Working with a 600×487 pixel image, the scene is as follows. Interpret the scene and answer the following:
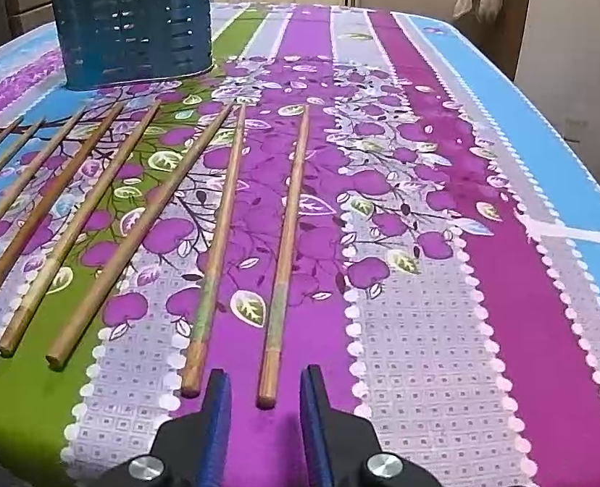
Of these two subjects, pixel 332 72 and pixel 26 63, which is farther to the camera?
pixel 26 63

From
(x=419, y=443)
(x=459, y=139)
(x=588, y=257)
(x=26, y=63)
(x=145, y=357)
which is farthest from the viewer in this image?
(x=26, y=63)

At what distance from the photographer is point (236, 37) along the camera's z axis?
1.658 ft

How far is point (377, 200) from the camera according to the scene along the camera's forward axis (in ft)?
0.774

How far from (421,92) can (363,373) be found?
0.994 ft

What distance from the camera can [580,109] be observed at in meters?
1.430

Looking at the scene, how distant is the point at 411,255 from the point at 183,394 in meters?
0.119

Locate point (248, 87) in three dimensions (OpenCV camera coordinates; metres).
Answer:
(-0.041, -0.132, 0.360)

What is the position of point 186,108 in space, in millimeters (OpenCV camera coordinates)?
(-85, -105, 324)

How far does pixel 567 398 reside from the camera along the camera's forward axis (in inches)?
5.68

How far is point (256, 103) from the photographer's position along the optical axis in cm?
33.5

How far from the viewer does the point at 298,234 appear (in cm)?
21.1

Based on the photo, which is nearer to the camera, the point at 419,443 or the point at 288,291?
the point at 419,443

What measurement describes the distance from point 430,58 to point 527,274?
36.4cm

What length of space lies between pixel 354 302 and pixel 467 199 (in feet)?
0.359

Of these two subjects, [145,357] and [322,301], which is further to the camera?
[322,301]

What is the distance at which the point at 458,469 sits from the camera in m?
0.124

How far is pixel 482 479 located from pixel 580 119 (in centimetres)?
179.4

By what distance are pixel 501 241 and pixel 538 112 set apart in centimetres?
23.9

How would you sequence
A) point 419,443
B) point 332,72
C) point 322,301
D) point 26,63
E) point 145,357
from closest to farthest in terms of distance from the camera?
point 419,443
point 145,357
point 322,301
point 332,72
point 26,63

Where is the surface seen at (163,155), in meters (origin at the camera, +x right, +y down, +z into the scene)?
(-0.085, -0.057, 0.267)

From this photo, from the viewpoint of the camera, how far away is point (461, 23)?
4.974 feet

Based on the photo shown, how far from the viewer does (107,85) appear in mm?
371
